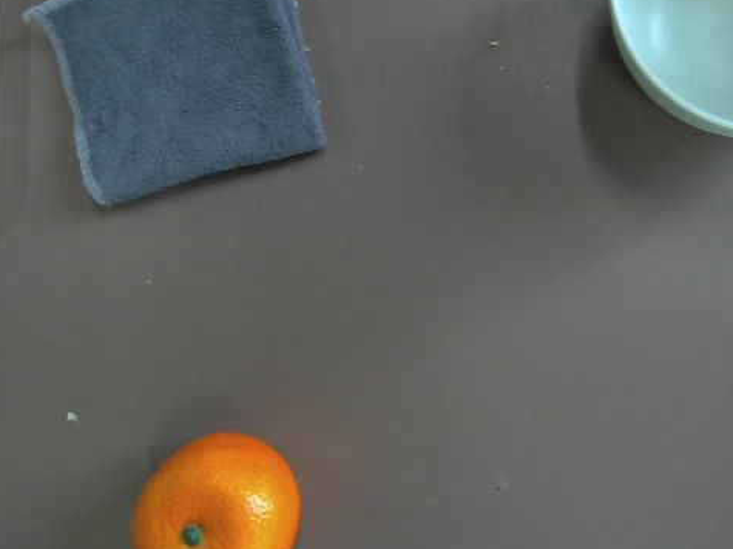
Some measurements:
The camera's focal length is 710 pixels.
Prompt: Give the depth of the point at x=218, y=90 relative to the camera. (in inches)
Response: Around 14.5 inches

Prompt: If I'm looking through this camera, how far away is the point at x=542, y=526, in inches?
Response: Around 13.2 inches

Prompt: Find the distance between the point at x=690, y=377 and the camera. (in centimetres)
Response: Around 33.1 centimetres

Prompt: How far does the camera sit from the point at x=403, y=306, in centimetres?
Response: Around 35.5 centimetres

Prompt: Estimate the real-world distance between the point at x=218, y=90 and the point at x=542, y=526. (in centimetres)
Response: Around 26.8 centimetres

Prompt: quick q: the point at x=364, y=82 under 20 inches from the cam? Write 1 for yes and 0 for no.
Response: 1

